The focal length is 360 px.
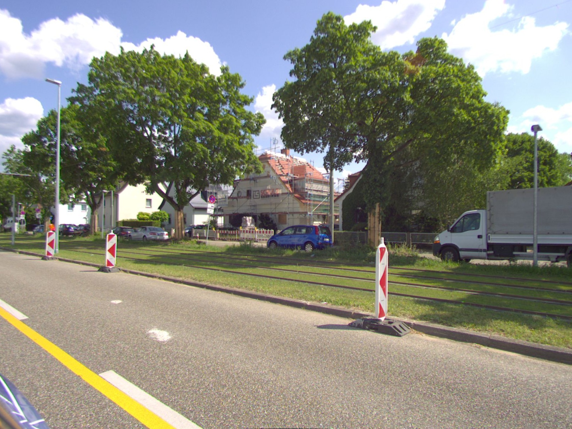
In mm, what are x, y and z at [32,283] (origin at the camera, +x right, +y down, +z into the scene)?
(-6246, 1643, 8873)

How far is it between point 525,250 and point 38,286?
15.8 m

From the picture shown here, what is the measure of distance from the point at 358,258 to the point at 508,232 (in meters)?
5.52

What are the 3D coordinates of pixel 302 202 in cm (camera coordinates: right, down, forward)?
(172, -123, 3702)

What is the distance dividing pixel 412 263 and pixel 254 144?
18577mm

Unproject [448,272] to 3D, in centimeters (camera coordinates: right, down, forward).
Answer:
(514, 179, 1125)

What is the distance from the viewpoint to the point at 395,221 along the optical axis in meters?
25.1

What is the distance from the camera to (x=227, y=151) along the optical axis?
2716 centimetres

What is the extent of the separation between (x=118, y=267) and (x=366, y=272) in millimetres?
8323

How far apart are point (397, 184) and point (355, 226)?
7.37 meters

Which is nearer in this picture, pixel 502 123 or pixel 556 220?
pixel 556 220

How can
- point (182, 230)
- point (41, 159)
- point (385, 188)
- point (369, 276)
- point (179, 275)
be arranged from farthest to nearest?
point (41, 159) → point (182, 230) → point (385, 188) → point (369, 276) → point (179, 275)

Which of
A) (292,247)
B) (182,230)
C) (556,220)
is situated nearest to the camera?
(556,220)

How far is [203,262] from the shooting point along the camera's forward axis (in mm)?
14626

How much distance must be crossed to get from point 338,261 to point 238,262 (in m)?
4.12

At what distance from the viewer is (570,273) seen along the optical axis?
10.1m

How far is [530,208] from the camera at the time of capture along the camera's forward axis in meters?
12.3

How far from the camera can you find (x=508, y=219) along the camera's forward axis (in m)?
12.7

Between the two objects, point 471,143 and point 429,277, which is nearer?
point 429,277

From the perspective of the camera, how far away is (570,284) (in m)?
9.16

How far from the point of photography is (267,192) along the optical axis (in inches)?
1536

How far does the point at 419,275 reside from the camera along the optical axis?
10.5m

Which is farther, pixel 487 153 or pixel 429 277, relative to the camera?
pixel 487 153
